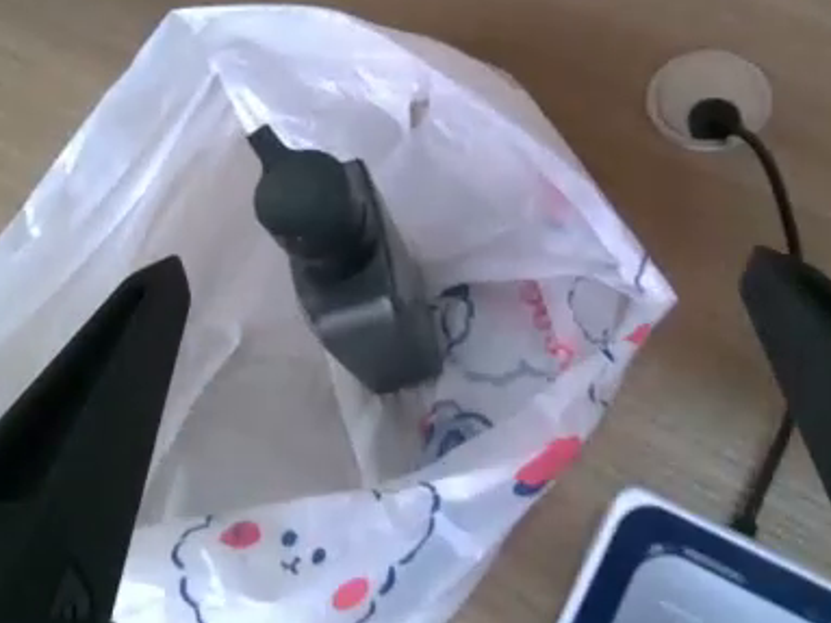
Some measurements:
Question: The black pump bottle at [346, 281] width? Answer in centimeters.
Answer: about 4cm

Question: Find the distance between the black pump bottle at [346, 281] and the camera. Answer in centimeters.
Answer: about 24cm

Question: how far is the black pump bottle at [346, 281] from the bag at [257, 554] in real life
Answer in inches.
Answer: about 4in

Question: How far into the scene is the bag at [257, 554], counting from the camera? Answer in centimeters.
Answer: about 24cm

